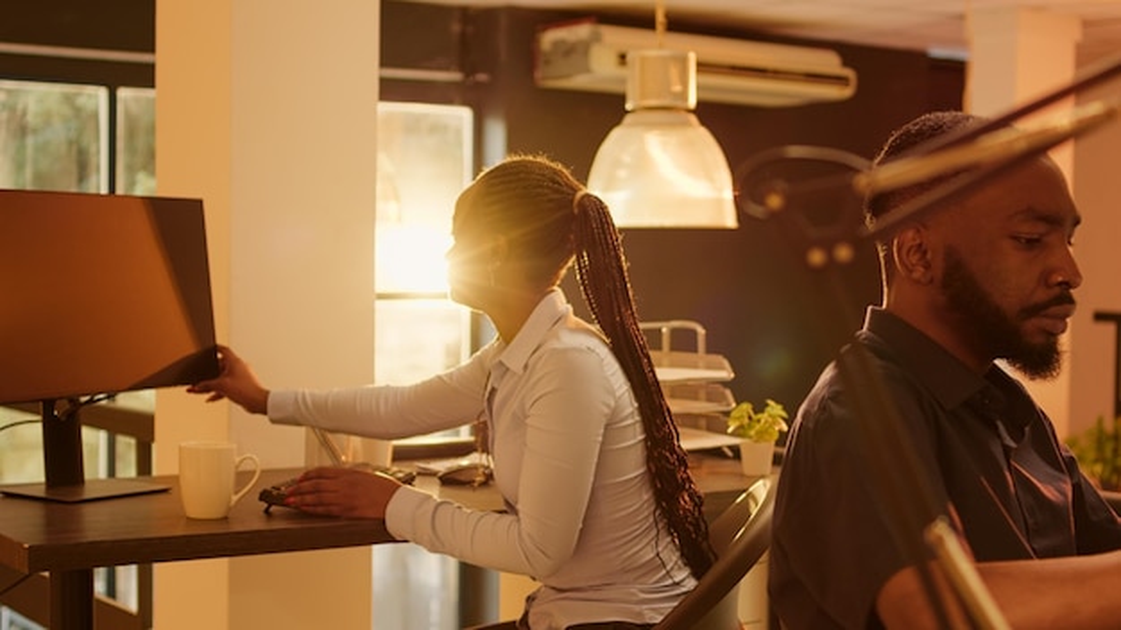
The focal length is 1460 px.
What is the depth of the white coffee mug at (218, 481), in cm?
216.2
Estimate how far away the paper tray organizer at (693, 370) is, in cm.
354.3
